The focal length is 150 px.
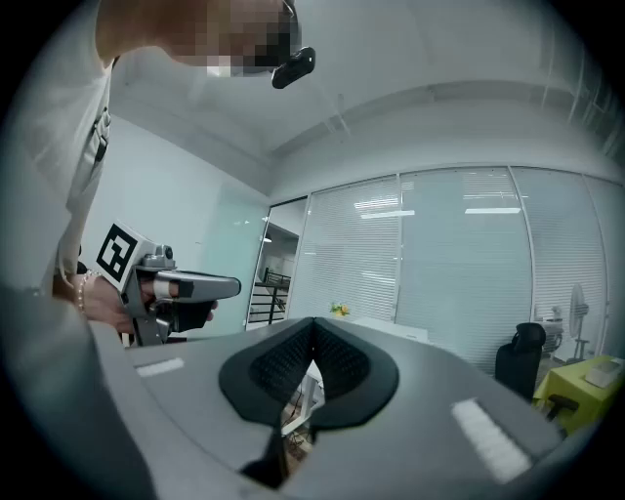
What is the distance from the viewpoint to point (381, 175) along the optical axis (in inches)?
52.43

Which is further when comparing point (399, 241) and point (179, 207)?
point (179, 207)

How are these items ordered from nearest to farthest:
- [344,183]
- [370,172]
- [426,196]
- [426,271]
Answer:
[426,271] → [426,196] → [370,172] → [344,183]

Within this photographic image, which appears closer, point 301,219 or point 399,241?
point 399,241

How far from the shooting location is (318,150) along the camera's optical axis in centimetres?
203.4

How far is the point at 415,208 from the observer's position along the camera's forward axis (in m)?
1.088

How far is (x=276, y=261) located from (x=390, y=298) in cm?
208.1

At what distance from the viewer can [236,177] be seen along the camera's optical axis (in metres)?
2.162

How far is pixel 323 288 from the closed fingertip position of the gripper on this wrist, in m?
1.388

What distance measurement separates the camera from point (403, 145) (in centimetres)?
125.3

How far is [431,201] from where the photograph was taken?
101.3cm

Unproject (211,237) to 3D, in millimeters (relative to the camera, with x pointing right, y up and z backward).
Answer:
(-1419, 142, -1816)

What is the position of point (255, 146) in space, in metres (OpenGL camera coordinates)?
(-1.069, 1.864, -2.308)

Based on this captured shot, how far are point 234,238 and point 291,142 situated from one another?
6.216ft

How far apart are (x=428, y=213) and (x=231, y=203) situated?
8.073 ft

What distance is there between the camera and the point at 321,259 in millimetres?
1548

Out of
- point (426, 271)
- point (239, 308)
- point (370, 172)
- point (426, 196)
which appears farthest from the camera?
point (239, 308)

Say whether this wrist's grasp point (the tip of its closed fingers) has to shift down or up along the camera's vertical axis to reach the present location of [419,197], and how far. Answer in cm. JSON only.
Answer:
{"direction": "up", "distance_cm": 48.8}

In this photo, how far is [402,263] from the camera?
3.477 ft

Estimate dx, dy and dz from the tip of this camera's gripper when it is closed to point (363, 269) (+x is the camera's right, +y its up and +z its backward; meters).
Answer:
(0.450, -0.133, -1.147)

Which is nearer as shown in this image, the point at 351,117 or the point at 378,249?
the point at 378,249

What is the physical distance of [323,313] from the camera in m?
1.368

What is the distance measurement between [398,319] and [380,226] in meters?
0.801

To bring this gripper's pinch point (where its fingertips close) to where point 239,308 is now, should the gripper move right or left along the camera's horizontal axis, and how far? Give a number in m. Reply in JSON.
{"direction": "left", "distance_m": 1.128}

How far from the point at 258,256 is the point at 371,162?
6.912 feet

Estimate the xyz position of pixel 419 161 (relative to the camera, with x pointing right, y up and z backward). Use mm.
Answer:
(1028, 839, -1129)

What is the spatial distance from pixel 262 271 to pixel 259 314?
0.899m
